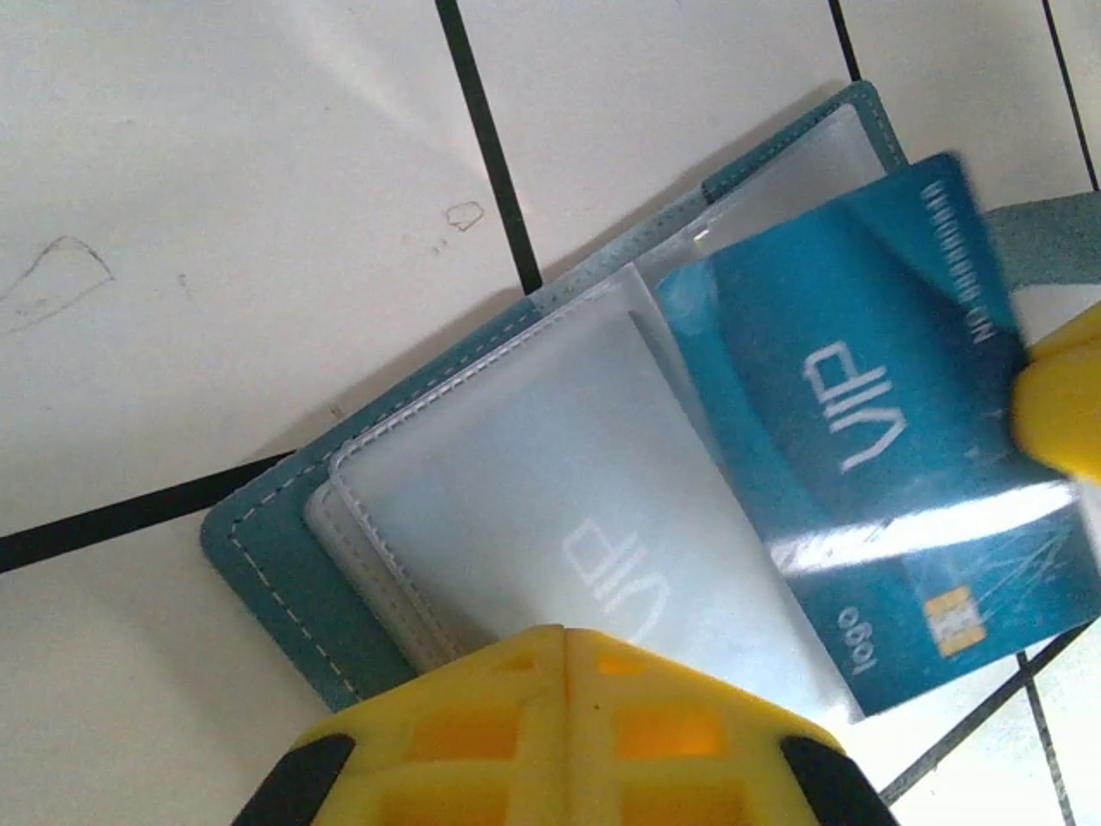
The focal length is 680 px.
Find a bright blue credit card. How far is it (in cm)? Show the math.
Pixel: (861, 431)
Endpoints: (797, 216), (988, 665)
Size in the image = √((988 − 797)² + (665 − 216)²) = 488 px
True size ≈ 8.5 cm
Distance from the camera = focal length × true size / size in the image = 680 × 8.5 / 488 = 11.8 cm
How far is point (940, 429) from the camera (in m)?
0.11
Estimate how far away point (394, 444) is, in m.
0.09
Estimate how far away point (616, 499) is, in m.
0.10
